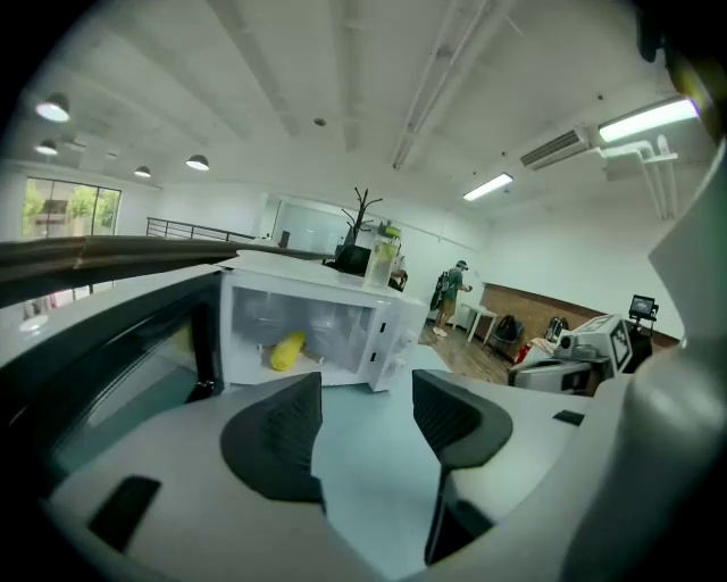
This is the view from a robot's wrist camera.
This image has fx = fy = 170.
Which is farther away in this picture, the yellow corn or the surface at column 486, row 331?
=> surface at column 486, row 331
What's the camera's distance to the white microwave in cm?
=> 38
What depth does the camera see the surface at column 459, row 222 at in cm?
=> 377
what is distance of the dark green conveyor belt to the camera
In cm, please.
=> not visible
Guess how far the surface at column 487, row 198 is from the lens. In cm, please.
=> 303
